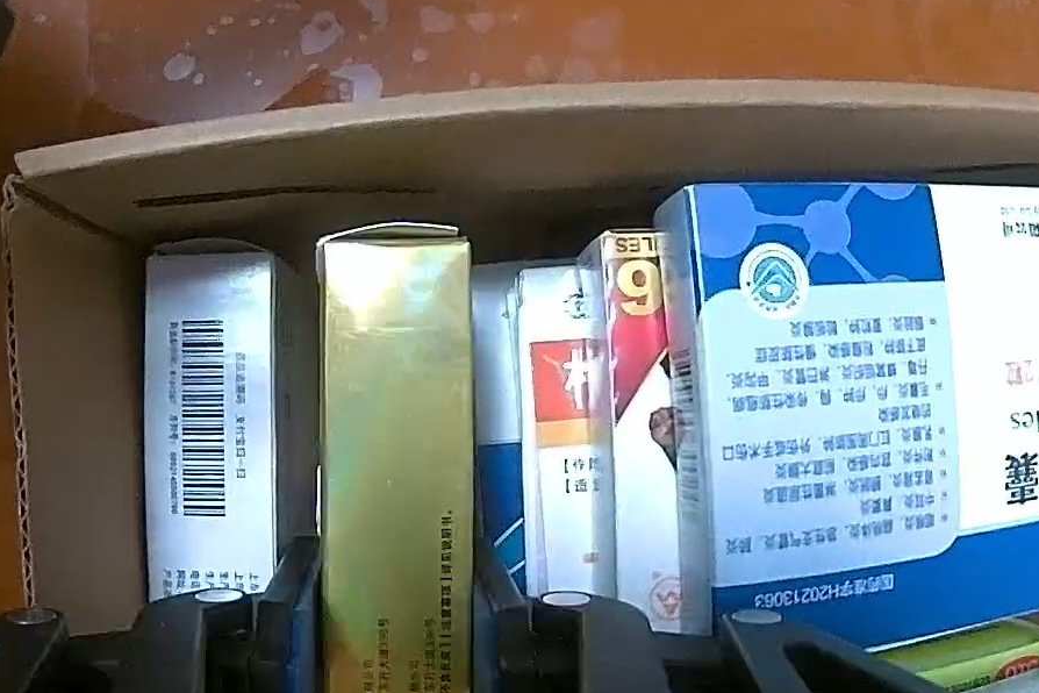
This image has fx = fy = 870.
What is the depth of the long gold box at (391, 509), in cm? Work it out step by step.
Real size ≈ 2.2 cm
Edges: (319, 510), (473, 509)
Apparent size = √((473 - 319)² + (510 - 509)²) = 154 px
Distance = focal length × real size / apparent size = 870 × 2.2 / 154 = 12.4 cm
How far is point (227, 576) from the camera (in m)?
0.156
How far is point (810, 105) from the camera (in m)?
0.116
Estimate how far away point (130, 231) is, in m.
0.153
